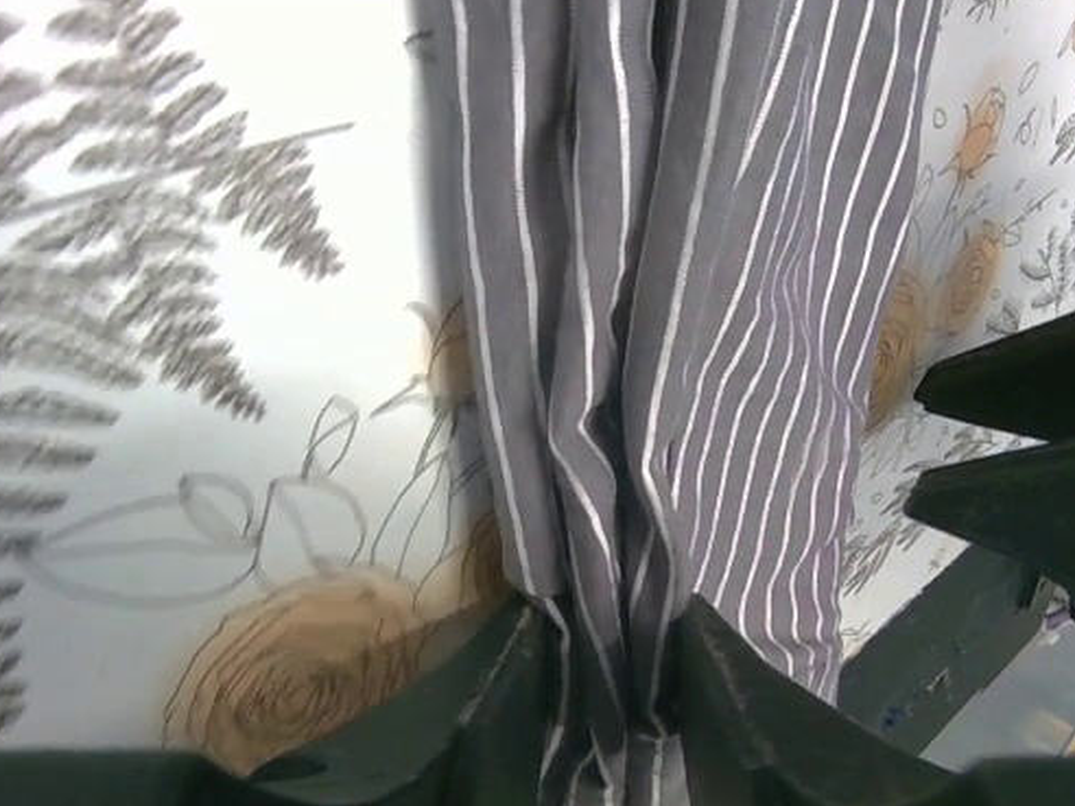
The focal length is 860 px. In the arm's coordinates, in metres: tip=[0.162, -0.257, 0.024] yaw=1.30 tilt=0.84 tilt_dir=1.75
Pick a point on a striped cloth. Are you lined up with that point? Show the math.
Striped cloth: pixel (689, 140)
Going straight down, the gripper lands at: (567, 581)
Gap right in the image ≈ 0.008 m
Gap up in the image ≈ 0.076 m
Image right, in the arm's axes = (cos(yaw), sin(yaw)) = (cos(1.30), sin(1.30)) = (0.267, 0.964)
Image up, in the arm's axes = (-sin(yaw), cos(yaw)) = (-0.964, 0.267)
Move = gap right × image right + gap up × image up = 0.008 × (0.267, 0.964) + 0.076 × (-0.964, 0.267) = (-0.071, 0.028) m
New position = tip + move = (0.162, -0.257) + (-0.071, 0.028) = (0.091, -0.229) m
Length of the move = √((-0.071)² + 0.028²) = 0.076 m
Lined up (within 0.02 m)? 0.076 ≥ 0.02, so no
